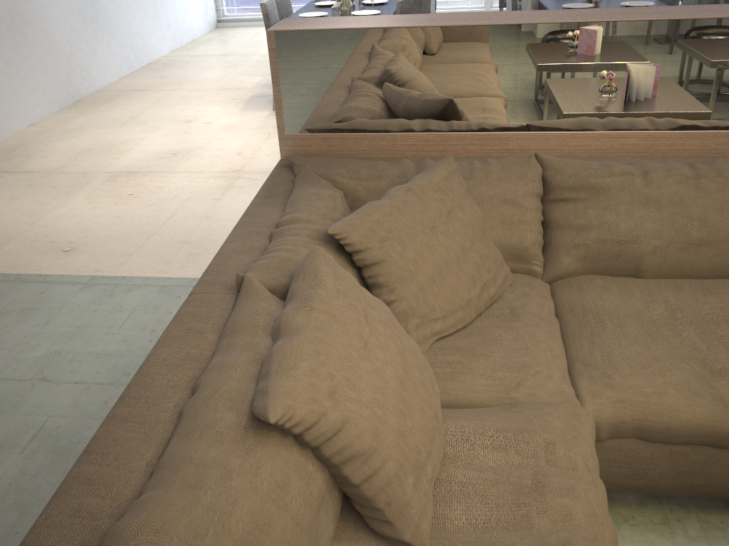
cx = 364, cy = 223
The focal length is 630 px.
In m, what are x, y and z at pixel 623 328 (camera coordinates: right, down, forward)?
(0.61, 0.25, 1.48)

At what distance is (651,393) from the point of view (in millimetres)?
1304

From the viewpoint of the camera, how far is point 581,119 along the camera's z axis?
6.14 feet

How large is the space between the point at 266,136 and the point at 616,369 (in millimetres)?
3183

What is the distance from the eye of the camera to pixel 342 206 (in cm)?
162

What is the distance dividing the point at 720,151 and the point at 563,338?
0.83m

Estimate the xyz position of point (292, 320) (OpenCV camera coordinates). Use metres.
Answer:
(-0.12, 0.17, 1.09)

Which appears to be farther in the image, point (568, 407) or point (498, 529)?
point (568, 407)

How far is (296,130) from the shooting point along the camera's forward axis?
78.7 inches

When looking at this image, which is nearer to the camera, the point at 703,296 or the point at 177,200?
the point at 703,296

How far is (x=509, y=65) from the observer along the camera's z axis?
1.83 meters

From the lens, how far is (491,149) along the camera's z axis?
1943 millimetres

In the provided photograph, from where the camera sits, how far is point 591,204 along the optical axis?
5.51ft

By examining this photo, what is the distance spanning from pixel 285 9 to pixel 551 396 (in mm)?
4486

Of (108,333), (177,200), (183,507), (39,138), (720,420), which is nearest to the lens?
(183,507)

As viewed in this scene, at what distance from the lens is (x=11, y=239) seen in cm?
297

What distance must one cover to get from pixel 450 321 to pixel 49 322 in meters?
1.62

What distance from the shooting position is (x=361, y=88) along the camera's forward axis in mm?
1910

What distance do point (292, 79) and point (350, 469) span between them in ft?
4.17

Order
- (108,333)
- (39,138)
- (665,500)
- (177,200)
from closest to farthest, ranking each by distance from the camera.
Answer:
(665,500)
(108,333)
(177,200)
(39,138)

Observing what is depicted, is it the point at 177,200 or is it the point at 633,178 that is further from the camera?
the point at 177,200

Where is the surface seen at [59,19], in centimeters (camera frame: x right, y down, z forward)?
(-243, -163, 501)

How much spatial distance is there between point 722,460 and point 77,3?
5.55 meters
